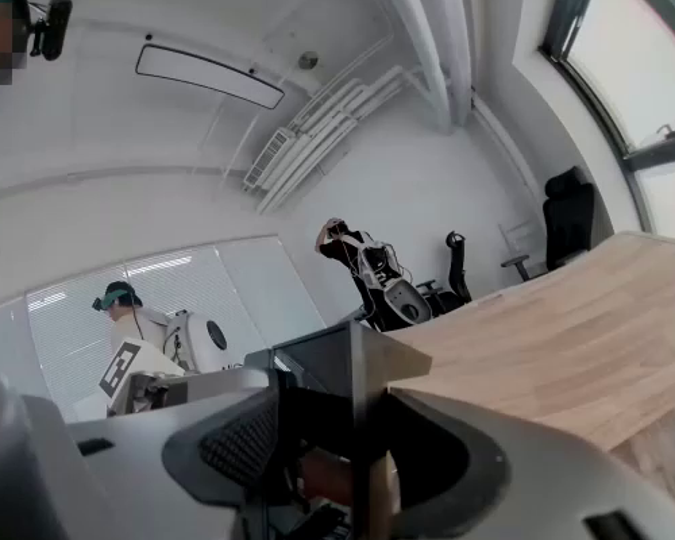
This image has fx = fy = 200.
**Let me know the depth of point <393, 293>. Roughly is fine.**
168 centimetres

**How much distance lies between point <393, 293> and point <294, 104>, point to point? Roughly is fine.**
248 centimetres

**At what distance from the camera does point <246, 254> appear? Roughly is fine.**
256 centimetres

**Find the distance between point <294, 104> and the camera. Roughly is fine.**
214 centimetres

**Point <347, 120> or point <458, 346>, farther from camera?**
point <347, 120>

